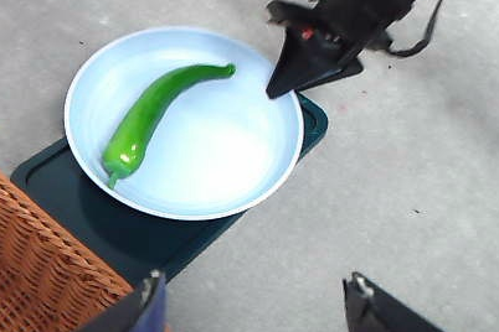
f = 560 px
distance camera to the plate (centimeters): 52
the plate span across (centimeters): 21
line length the glossy pepper at pixel x=125, y=150 to the plate at pixel x=225, y=146 (centimeters): 10
